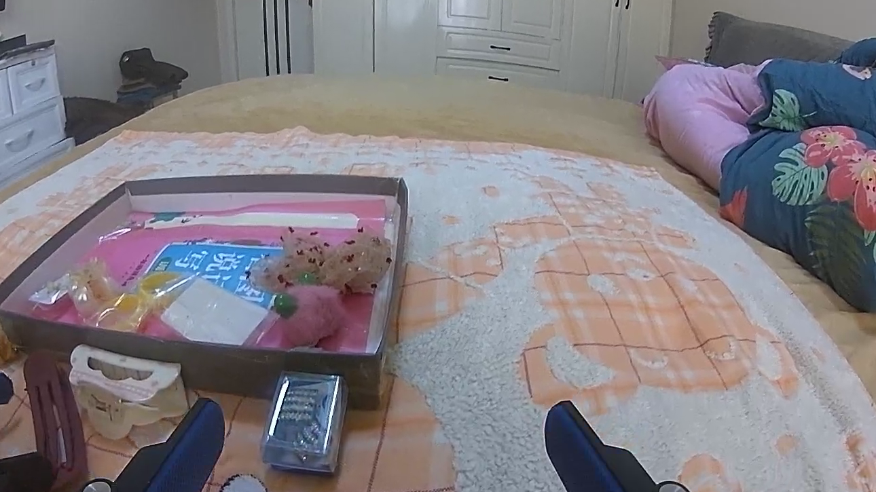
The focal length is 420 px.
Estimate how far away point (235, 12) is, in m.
2.656
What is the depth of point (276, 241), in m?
0.339
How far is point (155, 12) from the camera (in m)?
1.959
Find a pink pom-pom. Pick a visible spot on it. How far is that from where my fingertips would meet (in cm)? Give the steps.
Where the fingertips would meet: pixel (387, 407), depth ≈ 12.9 cm
Pink pom-pom: pixel (311, 309), depth ≈ 22.3 cm
Forward = object depth - fingertip depth = 22.3 - 12.9 = 9.4 cm
Right of the fingertips ≈ -4.0 cm
Down from the fingertips ≈ -2.7 cm
Total distance = √(forward² + right² + down²) = √(9.4² + (-4.0)² + (-2.7)²) = 10.6 cm
